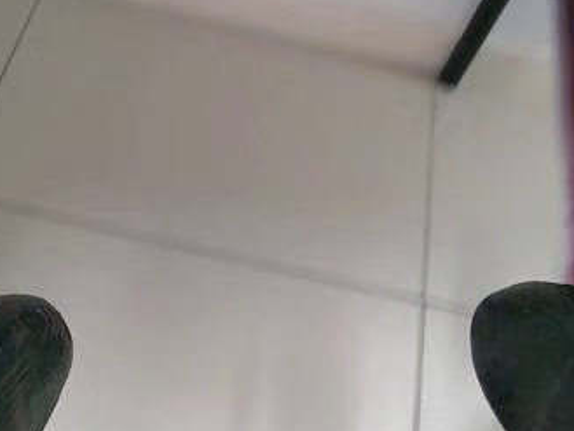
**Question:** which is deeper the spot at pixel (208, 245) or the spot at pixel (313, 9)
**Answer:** The spot at pixel (313, 9)

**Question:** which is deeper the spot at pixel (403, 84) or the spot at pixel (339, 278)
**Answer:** The spot at pixel (403, 84)

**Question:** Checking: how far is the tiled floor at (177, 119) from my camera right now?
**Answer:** About 894 mm

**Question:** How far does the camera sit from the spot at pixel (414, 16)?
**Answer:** About 951 mm

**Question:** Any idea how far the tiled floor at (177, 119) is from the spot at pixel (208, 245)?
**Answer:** About 183 mm

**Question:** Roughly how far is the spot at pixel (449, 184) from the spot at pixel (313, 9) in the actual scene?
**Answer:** About 294 mm

